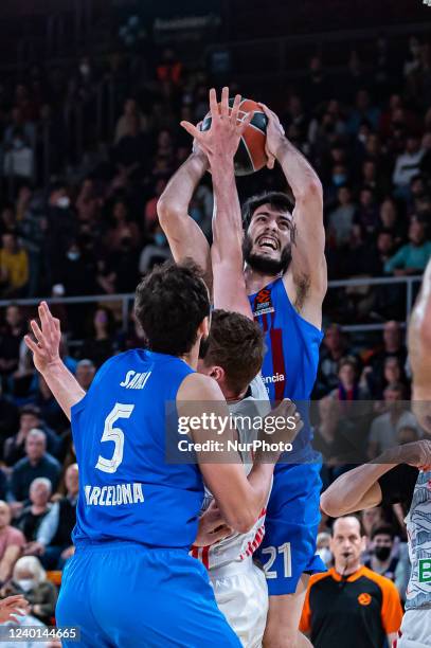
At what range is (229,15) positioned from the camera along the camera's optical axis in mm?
18406

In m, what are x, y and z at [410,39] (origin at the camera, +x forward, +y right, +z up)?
(16.31, 2.72, 3.97)

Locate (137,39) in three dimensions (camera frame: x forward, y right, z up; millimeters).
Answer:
(18375, -1232, 4469)

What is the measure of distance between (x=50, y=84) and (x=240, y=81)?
3.04 meters

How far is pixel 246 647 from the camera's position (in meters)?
4.45

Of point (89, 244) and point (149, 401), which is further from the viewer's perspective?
point (89, 244)

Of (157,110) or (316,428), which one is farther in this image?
(157,110)

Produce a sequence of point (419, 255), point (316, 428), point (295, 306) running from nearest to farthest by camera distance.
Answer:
point (295, 306)
point (316, 428)
point (419, 255)

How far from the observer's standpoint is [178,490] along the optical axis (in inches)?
149

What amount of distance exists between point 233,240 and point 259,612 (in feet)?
4.97

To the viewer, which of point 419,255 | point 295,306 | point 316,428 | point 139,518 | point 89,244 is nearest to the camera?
point 139,518

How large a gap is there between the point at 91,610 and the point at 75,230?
1169 cm

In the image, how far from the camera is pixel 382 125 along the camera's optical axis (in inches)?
578

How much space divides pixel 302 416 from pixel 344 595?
2.72 metres

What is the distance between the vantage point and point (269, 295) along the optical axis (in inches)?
214

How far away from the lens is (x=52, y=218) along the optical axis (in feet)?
49.9

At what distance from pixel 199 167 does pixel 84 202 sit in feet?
34.2

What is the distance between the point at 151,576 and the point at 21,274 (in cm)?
1126

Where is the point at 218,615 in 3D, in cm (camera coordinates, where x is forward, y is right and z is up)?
(370, 1, -92)

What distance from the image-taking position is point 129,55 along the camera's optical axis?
18312mm

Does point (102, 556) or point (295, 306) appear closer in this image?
point (102, 556)

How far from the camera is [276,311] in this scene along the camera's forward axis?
5387 millimetres

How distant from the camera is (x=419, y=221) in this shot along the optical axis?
476 inches
